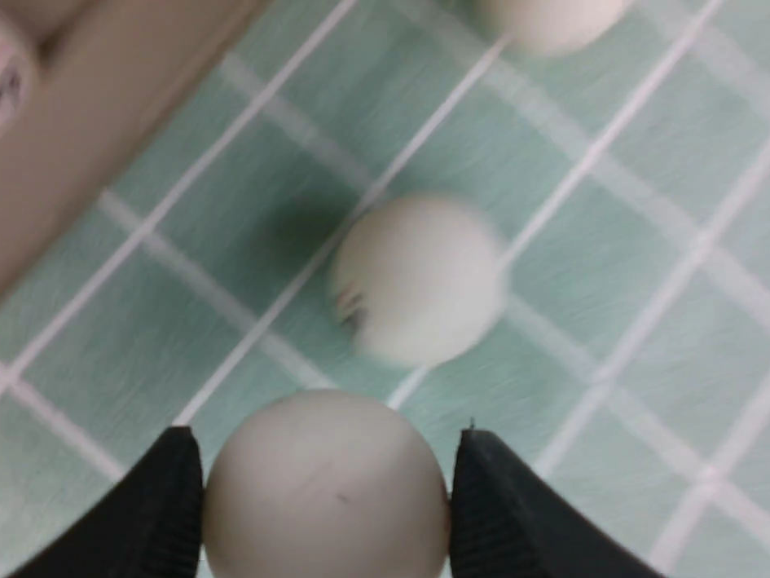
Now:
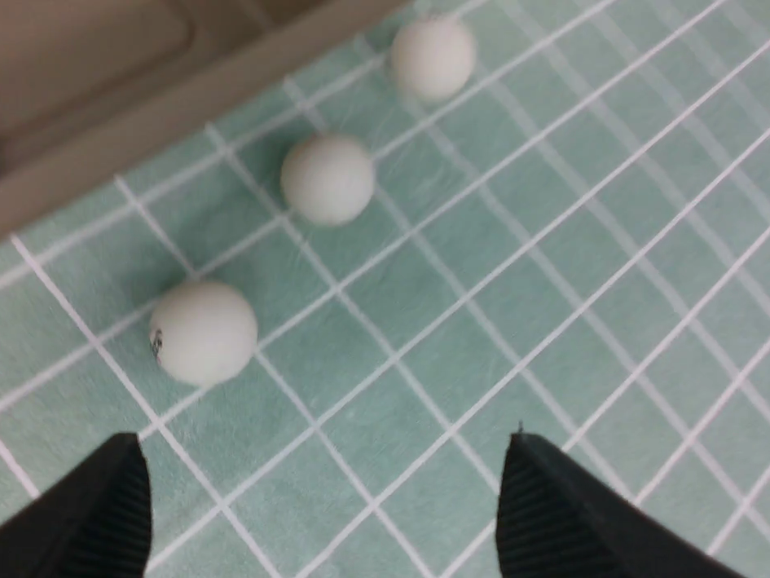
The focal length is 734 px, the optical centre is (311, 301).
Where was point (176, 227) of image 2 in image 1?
[331, 116]
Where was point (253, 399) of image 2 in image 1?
[508, 359]
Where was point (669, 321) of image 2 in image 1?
out of view
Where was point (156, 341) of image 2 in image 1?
[354, 312]
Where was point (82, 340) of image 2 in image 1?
[242, 329]
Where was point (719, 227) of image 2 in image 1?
out of view
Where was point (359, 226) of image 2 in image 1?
[603, 46]
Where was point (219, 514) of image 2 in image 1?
hidden
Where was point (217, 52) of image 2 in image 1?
out of view
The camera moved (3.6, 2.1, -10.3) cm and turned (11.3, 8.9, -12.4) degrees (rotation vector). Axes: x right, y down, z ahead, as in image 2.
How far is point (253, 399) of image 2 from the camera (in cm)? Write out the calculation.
Same point in image 1: (508, 359)
Lens distortion: small
With the camera's turn undone = (508, 359) rotated by (-11.3, -8.9, 12.4) degrees = (363, 534)
Disparity in y = 534 − 399 = 135 px
Pixels from centre = 534 − 301 = 233 px
Depth = (focal length × move down − pixels from centre × move ahead) / disparity = (734 × 2.1 − 233 × (-10.3)) / 135 = (1541.4 − (-2399.9)) / 135 = 3941.3 / 135 = 29.2 cm
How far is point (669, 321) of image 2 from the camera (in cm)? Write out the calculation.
Same point in image 1: out of view, so can't triangulate
Depth ≈ 37.1 cm
